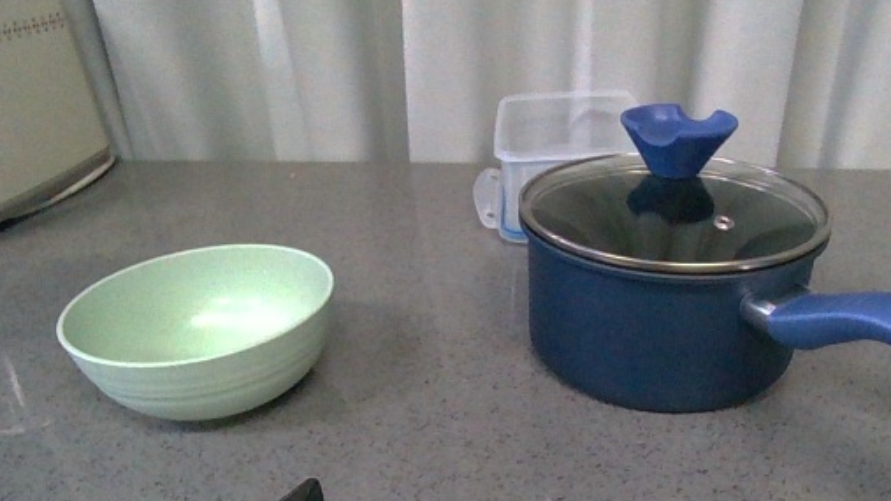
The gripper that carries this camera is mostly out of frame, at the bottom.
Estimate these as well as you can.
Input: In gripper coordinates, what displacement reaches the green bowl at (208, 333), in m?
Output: 0.206 meters left, 0.132 meters down, 0.283 meters forward
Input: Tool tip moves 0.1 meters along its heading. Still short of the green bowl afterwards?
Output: Yep
